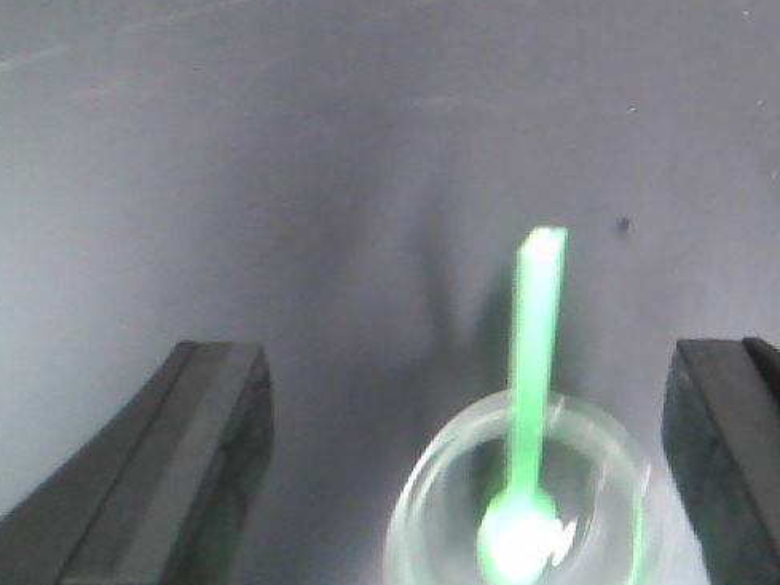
How far is the green spoon at (517,525) laterally from where the fingertips are? Answer: 11 millimetres right
In the gripper's frame, what's the up/down move from the current aim to the green spoon at (517,525)? Answer: 73 millimetres down
How far does the hand need to go straight ahead to be even with the green spoon at (517,525)? Answer: 46 millimetres
